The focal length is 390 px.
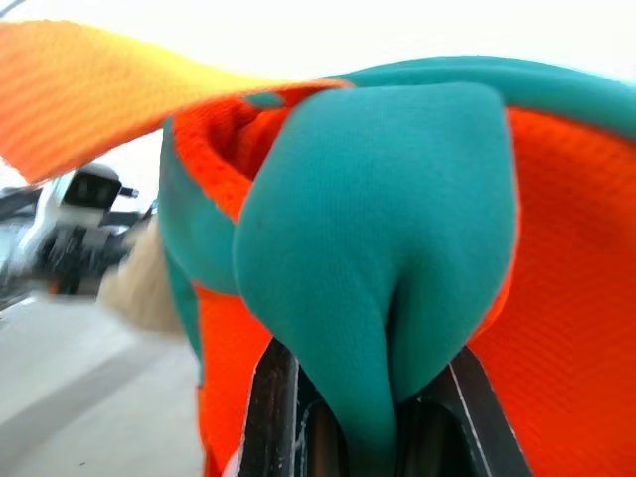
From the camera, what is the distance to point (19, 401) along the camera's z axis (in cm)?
43.1

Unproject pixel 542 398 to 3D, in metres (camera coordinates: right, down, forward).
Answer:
(0.053, 0.037, 0.089)

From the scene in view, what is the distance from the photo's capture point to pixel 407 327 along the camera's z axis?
0.059m

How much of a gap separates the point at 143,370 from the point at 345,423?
1.413ft

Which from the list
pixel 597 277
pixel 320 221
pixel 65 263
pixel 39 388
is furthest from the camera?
pixel 39 388

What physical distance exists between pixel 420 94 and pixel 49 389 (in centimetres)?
52.7

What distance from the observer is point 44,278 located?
276 millimetres

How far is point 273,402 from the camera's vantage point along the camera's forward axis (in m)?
0.059

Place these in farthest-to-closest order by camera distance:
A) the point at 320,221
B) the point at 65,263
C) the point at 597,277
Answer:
the point at 65,263
the point at 597,277
the point at 320,221

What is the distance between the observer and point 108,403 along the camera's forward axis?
1.301 ft

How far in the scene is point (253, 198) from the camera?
0.202ft

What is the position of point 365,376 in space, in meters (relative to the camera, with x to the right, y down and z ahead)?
(0.008, 0.021, 0.060)

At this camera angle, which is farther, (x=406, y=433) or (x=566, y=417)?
(x=566, y=417)

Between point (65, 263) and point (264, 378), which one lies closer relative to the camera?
point (264, 378)

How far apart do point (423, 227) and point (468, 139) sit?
0.017 m

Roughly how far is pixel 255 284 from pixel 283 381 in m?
0.016

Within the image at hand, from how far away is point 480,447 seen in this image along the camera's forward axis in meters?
0.055

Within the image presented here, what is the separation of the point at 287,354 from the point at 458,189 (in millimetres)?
38

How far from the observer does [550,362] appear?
3.38 inches

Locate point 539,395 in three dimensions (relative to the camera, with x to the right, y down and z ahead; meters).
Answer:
(0.052, 0.036, 0.089)

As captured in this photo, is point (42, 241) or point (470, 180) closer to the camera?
point (470, 180)

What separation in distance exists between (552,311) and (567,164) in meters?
0.031

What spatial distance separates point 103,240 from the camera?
28.6 centimetres
